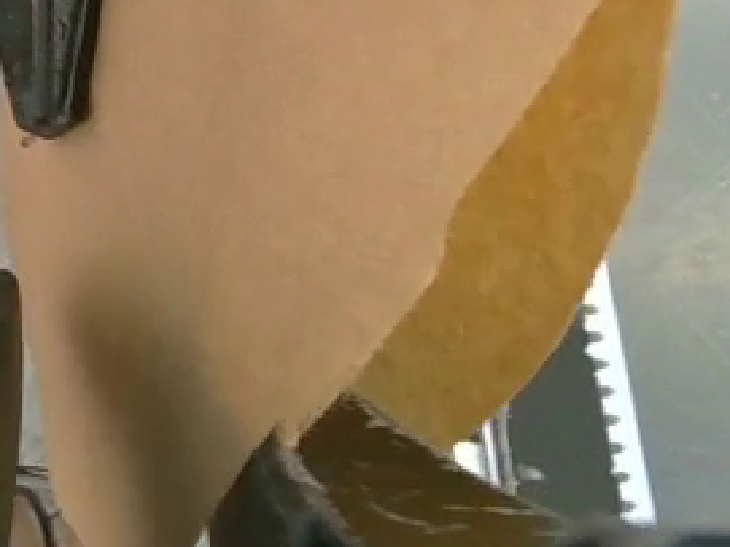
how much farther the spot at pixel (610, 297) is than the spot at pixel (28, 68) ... 37 centimeters
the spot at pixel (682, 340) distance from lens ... 52 centimeters
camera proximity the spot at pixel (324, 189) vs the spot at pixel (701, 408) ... The spot at pixel (324, 189)
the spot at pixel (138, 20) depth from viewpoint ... 12 centimeters
